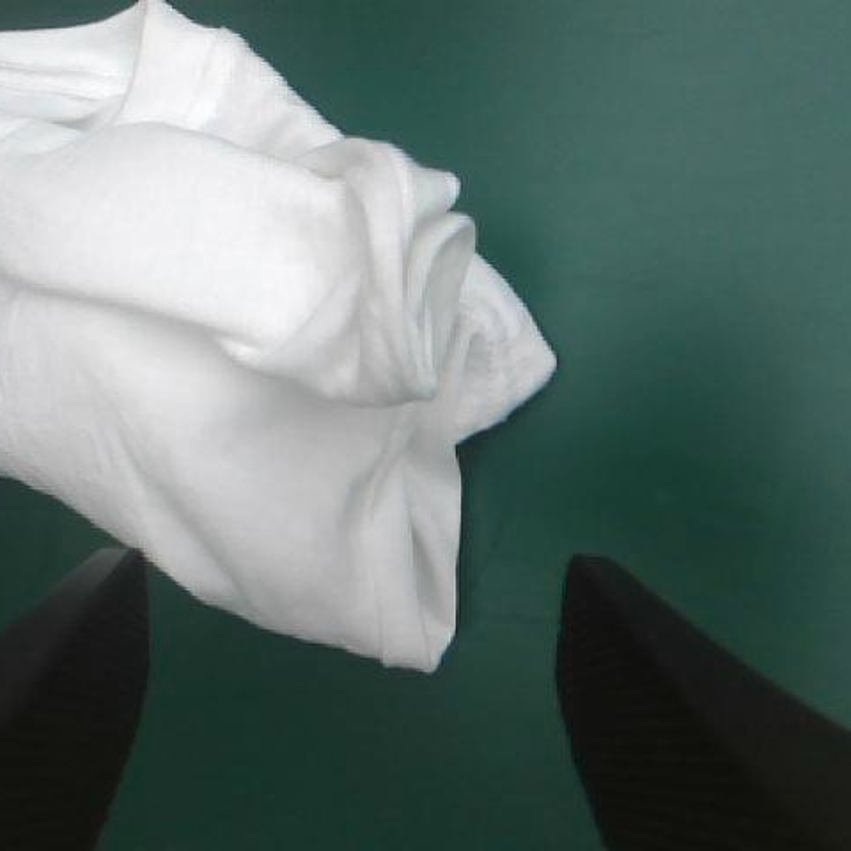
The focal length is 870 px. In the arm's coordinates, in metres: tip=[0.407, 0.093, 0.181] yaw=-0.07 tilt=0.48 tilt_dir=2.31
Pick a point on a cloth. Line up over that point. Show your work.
Cloth: pixel (194, 311)
Where the gripper would land: (491, 505)
Gap right in the picture ~ -0.048 m
Gap up in the picture ~ 0.045 m
Picture right, in the arm's axes = (cos(yaw), sin(yaw)) = (cos(-0.07), sin(-0.07)) = (0.998, -0.070)
Picture up, in the arm's axes = (-sin(yaw), cos(yaw)) = (0.070, 0.998)
Move = gap right * picture right + gap up * picture up = -0.048 * (0.998, -0.070) + 0.045 * (0.070, 0.998) = (-0.045, 0.048) m
Goal = tip + move = (0.407, 0.093) + (-0.045, 0.048) = (0.362, 0.141) m
Length of the move = sqrt((-0.045)**2 + 0.048**2) = 0.066 m
Lined up already (within 0.02 m)? 0.066 >= 0.02, so no
